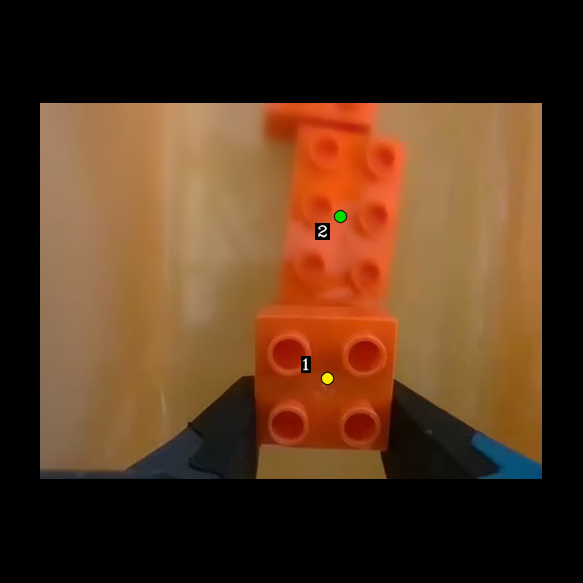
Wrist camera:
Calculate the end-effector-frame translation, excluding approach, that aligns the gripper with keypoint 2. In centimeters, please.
0.4cm to the right and 4.7cm up, then it's aligned.
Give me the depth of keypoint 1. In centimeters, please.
Maybe 8.7cm.
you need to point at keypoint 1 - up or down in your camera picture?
Nudge it up.
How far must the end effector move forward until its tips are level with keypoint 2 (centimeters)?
Close to 1.0cm.
